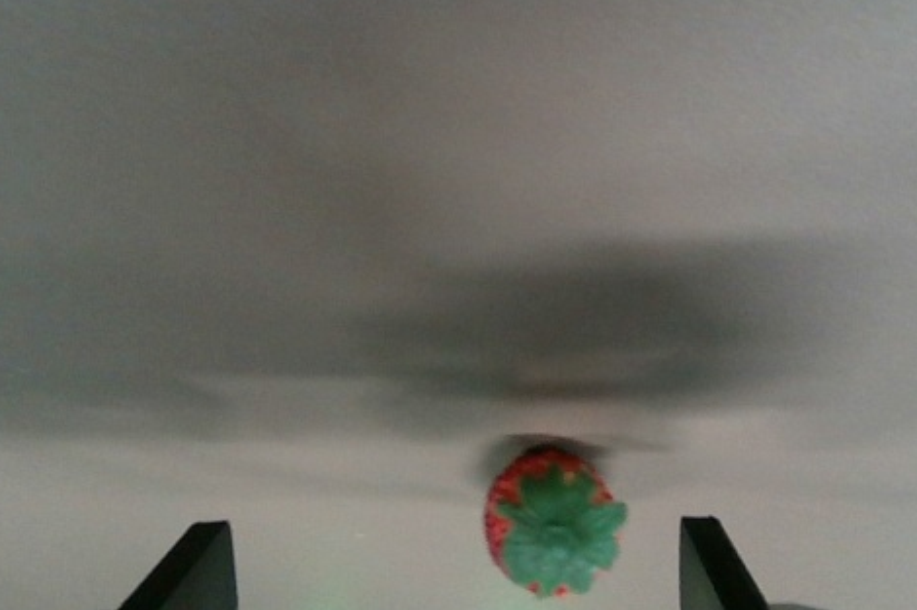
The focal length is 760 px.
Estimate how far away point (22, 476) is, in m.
0.200
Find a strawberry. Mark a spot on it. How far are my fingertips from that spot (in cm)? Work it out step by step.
Where the fingertips would meet: at (458, 531), depth ≈ 16.4 cm
Strawberry: at (553, 519), depth ≈ 16.2 cm
Forward = object depth - fingertip depth = 16.2 - 16.4 = -0.2 cm
Right of the fingertips ≈ 2.0 cm
Down from the fingertips ≈ -0.3 cm
Distance = sqrt(forward^2 + right^2 + down^2) = sqrt((-0.2)^2 + 2.0^2 + (-0.3)^2) = 2.0 cm
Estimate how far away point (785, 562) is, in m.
0.214
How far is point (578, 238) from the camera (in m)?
0.130
